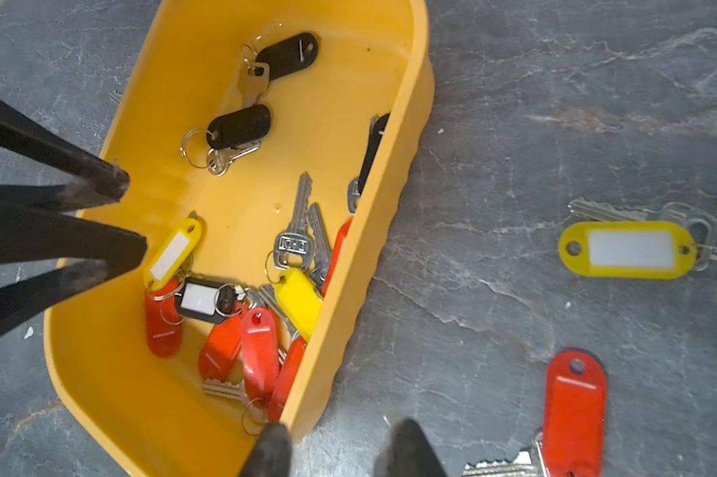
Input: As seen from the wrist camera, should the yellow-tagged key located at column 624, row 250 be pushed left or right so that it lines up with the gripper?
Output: left
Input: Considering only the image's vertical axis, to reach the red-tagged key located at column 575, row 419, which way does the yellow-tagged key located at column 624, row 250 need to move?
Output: down
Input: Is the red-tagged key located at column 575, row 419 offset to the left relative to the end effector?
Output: no
